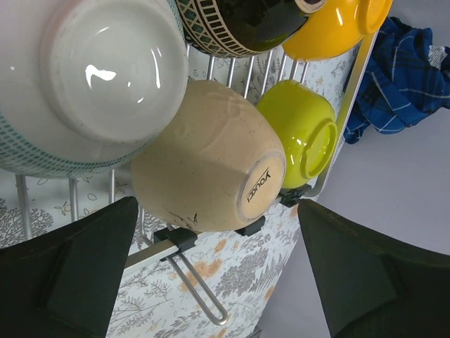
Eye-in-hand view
In the picture, does the path from the white bowl at (94, 70) to the floral cloth at (241, 267) go down or up?
Answer:
Down.
If the robot picked up the brown patterned bowl at (223, 28), would it need to carry it left or right to reach the white bowl at (94, 70)?
Answer:
Left.
Would a person carrying the floral cloth at (241, 267) over to the white bowl at (94, 70) have to move it toward the right or the left side of the photo?
Answer:
Left.
do the fingertips overshoot the floral cloth at (241, 267) when the gripper goes 150 millimetres forward?
Answer:
Yes.
To reach the floral cloth at (241, 267) in this image, which way should the brown patterned bowl at (223, 28) go vertically?
Answer:
Down.
Using the brown patterned bowl at (223, 28) as the baseline, is the white bowl at (94, 70) closer to the camera or farther from it?
Answer:
Closer.
